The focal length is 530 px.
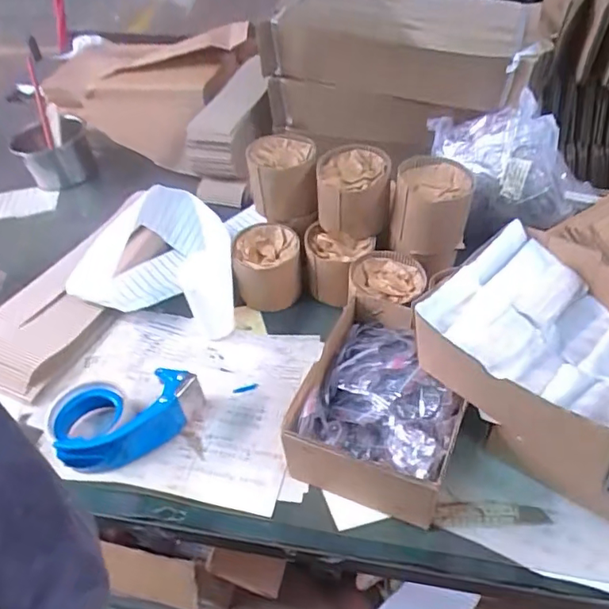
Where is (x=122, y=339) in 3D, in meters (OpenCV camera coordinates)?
(-0.239, 0.046, 0.696)

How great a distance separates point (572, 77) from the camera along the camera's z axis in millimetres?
681

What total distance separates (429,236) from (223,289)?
29.5 cm

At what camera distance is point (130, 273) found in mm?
732

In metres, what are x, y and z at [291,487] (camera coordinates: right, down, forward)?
(-0.014, 0.189, 0.548)

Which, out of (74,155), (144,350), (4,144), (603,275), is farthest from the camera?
(4,144)

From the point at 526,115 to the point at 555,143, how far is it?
5.4cm

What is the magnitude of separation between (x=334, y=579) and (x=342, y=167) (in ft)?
2.098

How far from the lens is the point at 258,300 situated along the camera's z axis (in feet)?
2.349

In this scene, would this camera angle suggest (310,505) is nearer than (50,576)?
No

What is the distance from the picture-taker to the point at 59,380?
2.162ft

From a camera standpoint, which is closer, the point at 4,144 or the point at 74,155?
the point at 74,155

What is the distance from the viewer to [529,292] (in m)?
0.494

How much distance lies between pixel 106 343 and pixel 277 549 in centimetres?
34.6

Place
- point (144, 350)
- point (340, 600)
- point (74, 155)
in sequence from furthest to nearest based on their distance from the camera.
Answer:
point (74, 155) → point (340, 600) → point (144, 350)

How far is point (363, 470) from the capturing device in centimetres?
47.2

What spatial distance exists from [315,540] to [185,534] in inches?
5.18

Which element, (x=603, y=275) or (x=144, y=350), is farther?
(x=144, y=350)

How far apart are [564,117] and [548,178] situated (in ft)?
0.462

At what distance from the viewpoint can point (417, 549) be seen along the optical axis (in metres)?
0.497

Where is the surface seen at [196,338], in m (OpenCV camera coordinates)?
(-0.141, 0.045, 0.692)

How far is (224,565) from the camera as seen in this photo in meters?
0.706

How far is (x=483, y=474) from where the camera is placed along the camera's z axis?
542 mm
